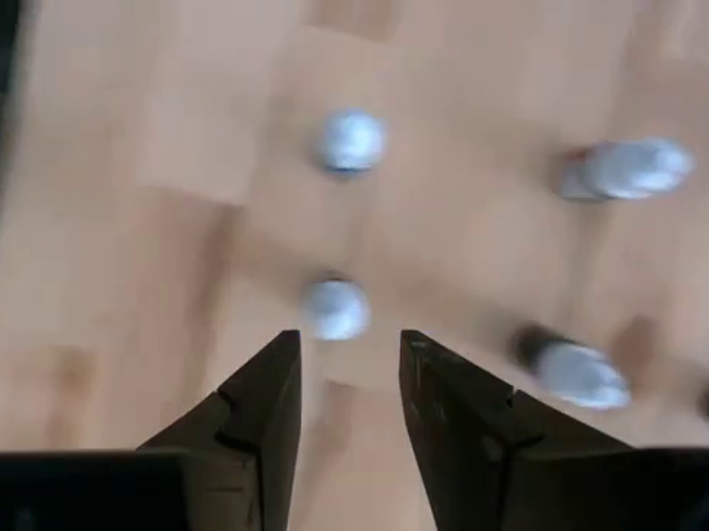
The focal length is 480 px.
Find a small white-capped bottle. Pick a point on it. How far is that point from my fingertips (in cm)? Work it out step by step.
Where the fingertips would meet: pixel (355, 349), depth ≈ 10.9 cm
Small white-capped bottle: pixel (624, 170), depth ≈ 13.7 cm
Ahead = object depth - fingertip depth = 13.7 - 10.9 = 2.8 cm
Right of the fingertips ≈ 8.0 cm
Down from the fingertips ≈ -4.7 cm
Total distance = sqrt(ahead^2 + right^2 + down^2) = sqrt(2.8^2 + 8.0^2 + (-4.7)^2) = 9.7 cm
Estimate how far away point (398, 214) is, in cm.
17.7
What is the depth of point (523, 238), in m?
0.177
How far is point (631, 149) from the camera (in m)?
0.137
